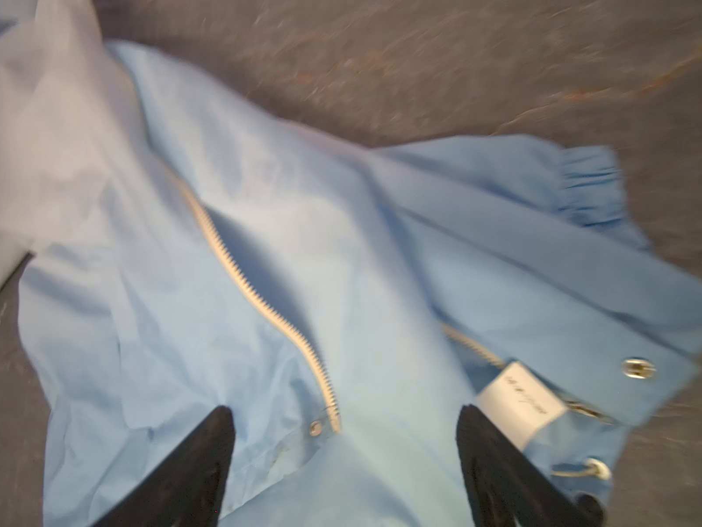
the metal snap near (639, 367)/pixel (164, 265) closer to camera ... metal snap near (639, 367)
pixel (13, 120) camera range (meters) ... 0.26
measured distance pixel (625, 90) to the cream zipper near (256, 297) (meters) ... 0.31
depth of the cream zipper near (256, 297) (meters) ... 0.21
